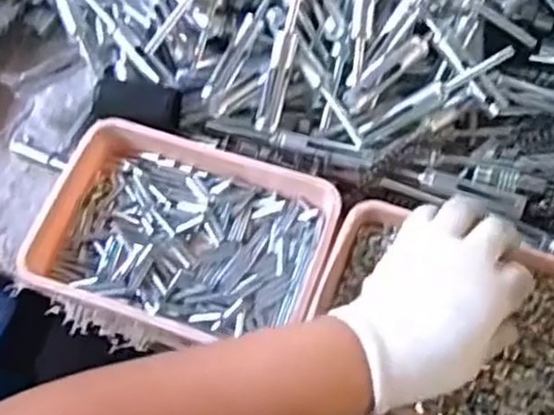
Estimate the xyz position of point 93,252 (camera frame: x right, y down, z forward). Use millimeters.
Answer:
(-133, 32, 522)

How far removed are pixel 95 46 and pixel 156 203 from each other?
0.153 meters

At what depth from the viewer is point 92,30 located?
0.592 meters

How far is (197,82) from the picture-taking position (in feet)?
1.879

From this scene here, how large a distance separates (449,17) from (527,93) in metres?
0.085

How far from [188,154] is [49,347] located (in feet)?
0.798

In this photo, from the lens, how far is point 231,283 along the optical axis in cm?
51.6

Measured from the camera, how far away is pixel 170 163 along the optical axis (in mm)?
549

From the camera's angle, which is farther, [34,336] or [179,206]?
[34,336]

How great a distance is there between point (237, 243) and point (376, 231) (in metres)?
0.103

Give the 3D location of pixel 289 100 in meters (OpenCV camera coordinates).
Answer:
(0.010, -0.085, 0.569)

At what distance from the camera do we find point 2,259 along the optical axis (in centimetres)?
52.6

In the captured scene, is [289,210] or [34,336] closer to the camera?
[289,210]

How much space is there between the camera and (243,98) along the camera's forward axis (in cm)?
54.8

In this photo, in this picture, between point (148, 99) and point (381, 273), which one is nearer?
point (381, 273)

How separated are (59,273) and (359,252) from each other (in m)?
0.216

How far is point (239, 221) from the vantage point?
0.534 m

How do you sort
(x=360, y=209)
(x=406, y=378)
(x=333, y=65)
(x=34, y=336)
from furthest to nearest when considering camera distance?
(x=34, y=336), (x=333, y=65), (x=360, y=209), (x=406, y=378)

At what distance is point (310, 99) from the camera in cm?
56.6

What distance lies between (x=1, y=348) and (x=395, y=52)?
0.450 m

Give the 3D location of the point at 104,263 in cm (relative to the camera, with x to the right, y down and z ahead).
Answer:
(-12.3, 4.0, 51.3)

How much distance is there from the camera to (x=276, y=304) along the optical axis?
0.504 meters

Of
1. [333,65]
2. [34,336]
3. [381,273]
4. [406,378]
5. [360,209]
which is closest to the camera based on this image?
[406,378]
